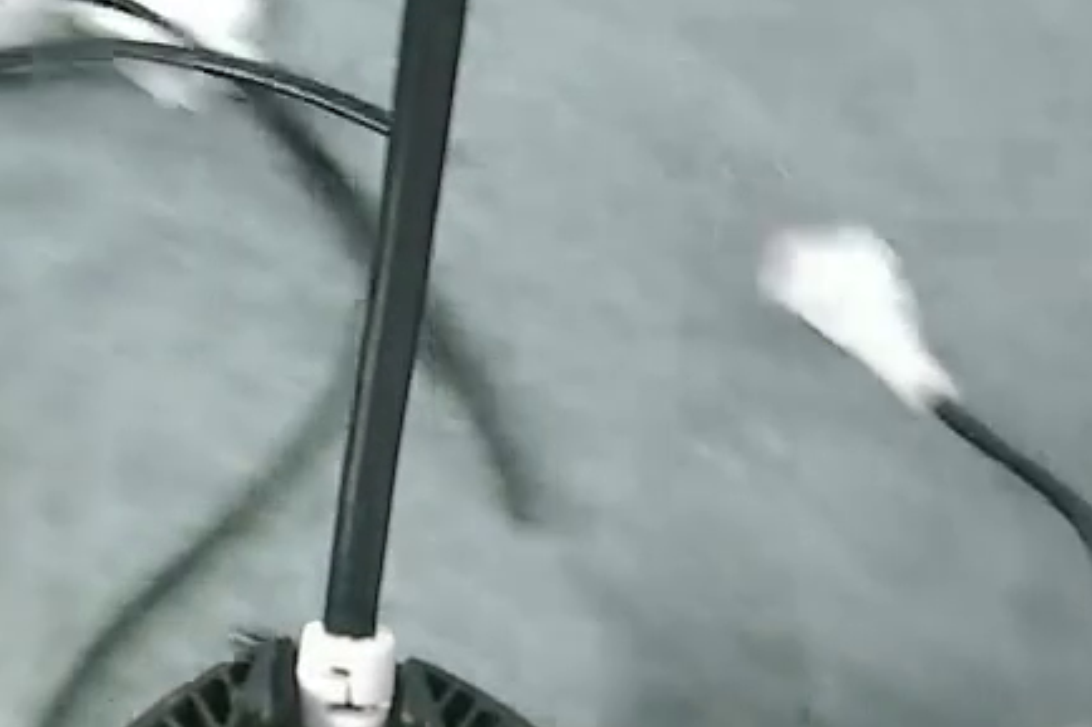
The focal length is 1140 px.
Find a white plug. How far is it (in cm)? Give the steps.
Location: (834, 275)
Edges: (839, 348), (899, 271)
Size in pixels = sqrt((899 - 839)**2 + (348 - 271)**2) = 98 px
Physical size ~ 2.1 cm
Distance from the camera = focal length * physical size / size in pixels = 1140 * 2.1 / 98 = 24.4 cm
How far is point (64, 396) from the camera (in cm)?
24.7
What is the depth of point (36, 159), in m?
0.272
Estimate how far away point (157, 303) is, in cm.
25.4
